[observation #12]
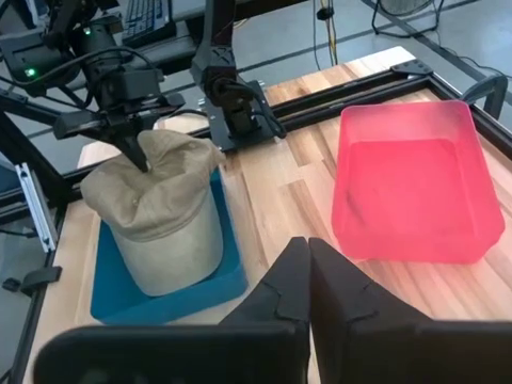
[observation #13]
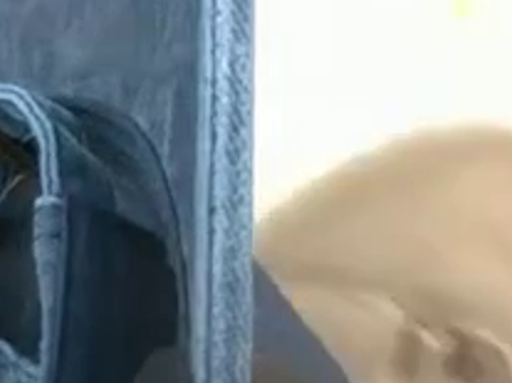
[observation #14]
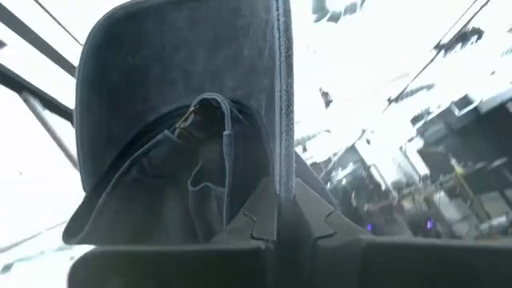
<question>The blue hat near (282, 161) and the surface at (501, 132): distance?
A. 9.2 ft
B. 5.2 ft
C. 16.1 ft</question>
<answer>C.</answer>
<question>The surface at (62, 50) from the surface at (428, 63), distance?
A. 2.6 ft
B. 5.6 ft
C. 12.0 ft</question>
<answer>C.</answer>
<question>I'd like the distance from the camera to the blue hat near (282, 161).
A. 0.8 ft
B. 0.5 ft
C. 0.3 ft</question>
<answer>C.</answer>
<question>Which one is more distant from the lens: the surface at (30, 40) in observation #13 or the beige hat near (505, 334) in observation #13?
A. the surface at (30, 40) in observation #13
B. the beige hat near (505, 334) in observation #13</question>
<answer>B.</answer>
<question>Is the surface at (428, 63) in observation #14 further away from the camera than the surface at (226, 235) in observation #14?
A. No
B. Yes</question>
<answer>B.</answer>
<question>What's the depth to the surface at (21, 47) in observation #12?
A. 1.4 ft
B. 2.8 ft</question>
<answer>A.</answer>
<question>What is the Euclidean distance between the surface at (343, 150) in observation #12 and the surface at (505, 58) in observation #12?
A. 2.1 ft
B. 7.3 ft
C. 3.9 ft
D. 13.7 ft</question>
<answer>B.</answer>
